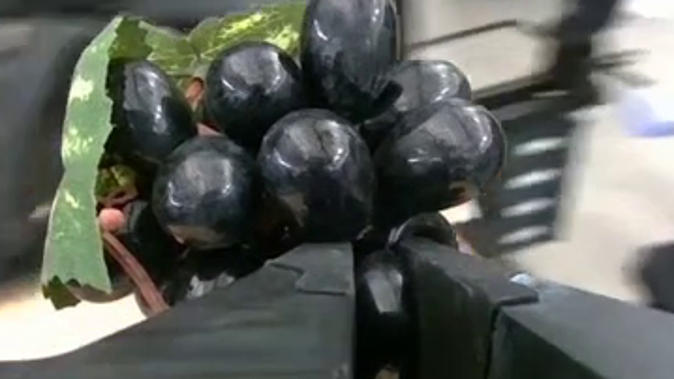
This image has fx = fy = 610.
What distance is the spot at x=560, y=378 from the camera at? Roughly 2 inches.
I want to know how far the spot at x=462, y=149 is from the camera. That's 4 inches.
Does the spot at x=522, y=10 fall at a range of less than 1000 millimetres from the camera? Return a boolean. False
